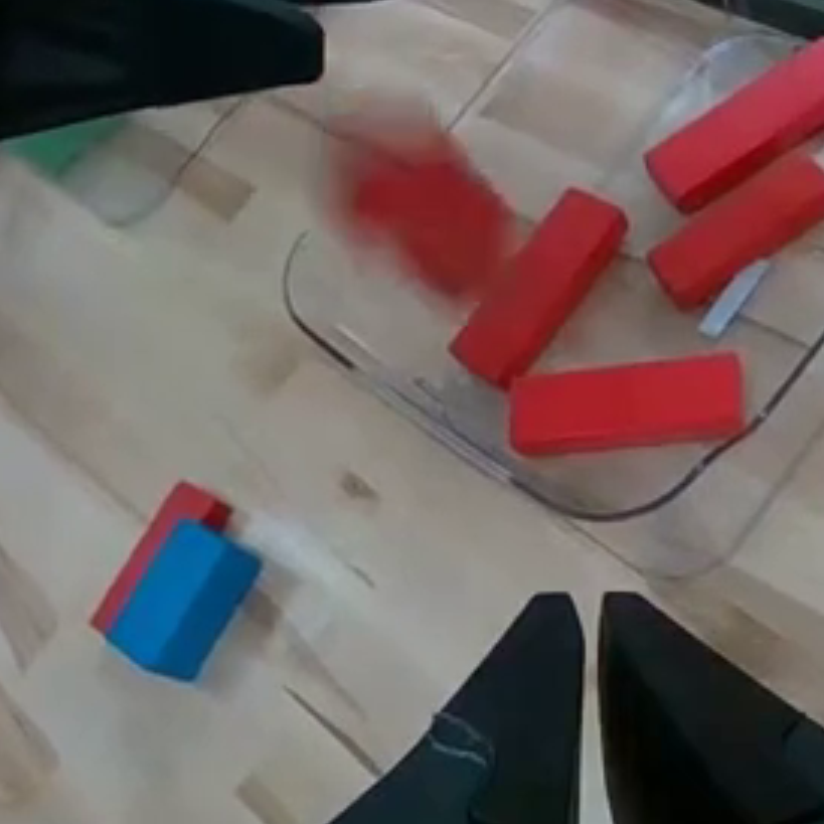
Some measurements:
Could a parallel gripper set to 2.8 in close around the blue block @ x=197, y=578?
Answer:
Yes
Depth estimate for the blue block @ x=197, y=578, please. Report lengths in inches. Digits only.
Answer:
15.8
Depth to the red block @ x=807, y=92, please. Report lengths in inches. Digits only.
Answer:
15.7
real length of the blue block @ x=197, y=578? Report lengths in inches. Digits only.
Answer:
2.4
